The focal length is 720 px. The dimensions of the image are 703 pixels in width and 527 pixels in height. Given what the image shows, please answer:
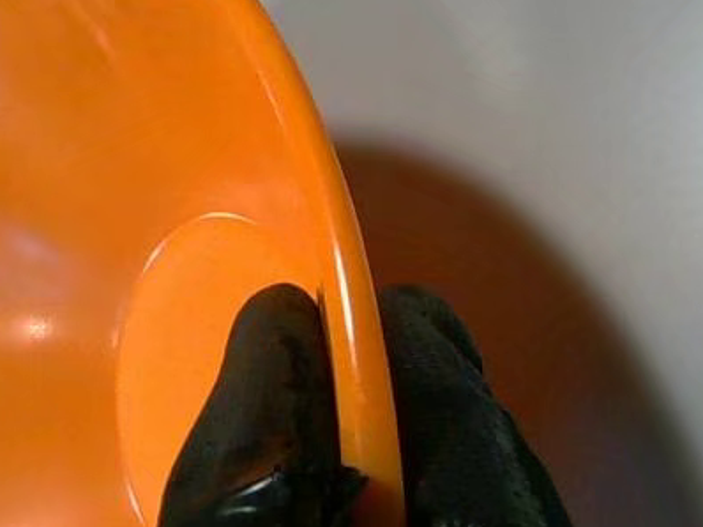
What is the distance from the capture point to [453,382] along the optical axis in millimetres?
71

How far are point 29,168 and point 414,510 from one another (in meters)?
0.16

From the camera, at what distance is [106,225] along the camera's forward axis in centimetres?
18.9

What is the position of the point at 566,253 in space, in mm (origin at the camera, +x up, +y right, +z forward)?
(2, 35, 120)

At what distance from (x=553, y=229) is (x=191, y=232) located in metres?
0.09

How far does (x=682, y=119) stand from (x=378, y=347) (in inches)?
2.70

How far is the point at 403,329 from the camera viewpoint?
0.252ft

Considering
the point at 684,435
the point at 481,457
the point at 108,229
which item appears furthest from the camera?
the point at 108,229

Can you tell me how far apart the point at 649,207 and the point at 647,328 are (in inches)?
0.71

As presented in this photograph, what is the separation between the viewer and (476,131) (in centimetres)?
13.9

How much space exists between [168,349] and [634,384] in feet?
0.38

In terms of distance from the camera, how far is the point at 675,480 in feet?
0.34

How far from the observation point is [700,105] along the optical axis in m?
0.11

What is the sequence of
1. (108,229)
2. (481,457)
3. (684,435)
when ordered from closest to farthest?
(481,457) → (684,435) → (108,229)

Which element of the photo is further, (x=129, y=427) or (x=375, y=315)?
(x=129, y=427)

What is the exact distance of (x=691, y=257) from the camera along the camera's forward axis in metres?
0.11

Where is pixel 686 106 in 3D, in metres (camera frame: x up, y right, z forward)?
(0.023, 0.049, 0.109)

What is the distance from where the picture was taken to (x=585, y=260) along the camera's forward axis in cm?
11.7

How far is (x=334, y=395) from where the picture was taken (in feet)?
0.23

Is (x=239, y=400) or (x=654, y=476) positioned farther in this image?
(x=654, y=476)

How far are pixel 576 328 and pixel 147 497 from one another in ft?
0.42

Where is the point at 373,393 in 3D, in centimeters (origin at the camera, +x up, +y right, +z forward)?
(-1.2, 0.2, 6.6)

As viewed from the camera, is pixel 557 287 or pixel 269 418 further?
pixel 557 287
